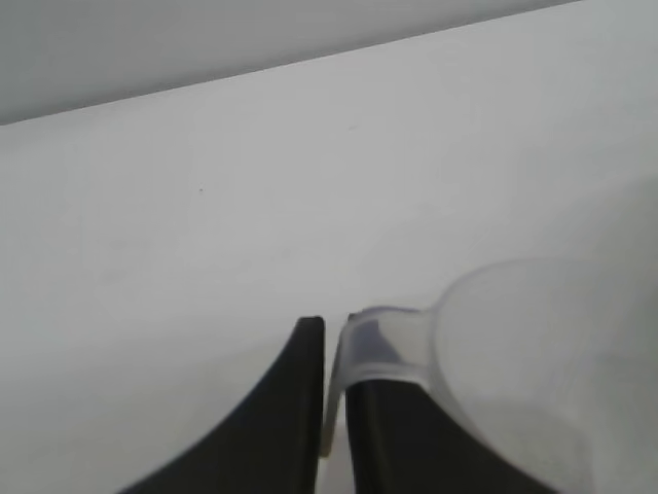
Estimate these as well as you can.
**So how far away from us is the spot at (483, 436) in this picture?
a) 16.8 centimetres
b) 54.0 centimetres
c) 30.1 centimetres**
a

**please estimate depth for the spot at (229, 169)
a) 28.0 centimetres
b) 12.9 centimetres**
a

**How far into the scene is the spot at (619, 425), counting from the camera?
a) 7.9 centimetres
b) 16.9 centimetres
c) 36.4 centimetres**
b

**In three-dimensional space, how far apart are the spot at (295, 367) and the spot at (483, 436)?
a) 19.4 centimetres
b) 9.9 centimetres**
b

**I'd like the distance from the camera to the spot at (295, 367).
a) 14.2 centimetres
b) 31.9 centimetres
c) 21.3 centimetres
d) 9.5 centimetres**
d

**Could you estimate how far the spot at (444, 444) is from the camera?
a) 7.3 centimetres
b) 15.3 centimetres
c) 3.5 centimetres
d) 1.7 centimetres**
a

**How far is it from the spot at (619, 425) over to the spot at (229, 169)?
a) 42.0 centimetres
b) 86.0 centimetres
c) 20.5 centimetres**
c

